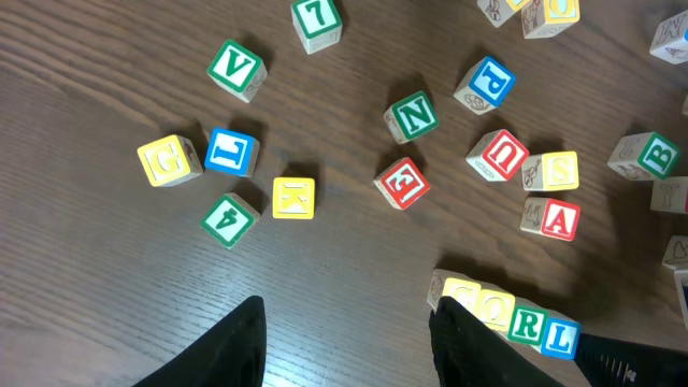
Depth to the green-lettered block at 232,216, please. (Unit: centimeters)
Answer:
It's roughly 25.5 centimeters from the lens.
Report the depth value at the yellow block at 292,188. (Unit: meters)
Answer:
Roughly 0.258 meters.
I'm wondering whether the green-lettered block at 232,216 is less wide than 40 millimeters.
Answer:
Yes.
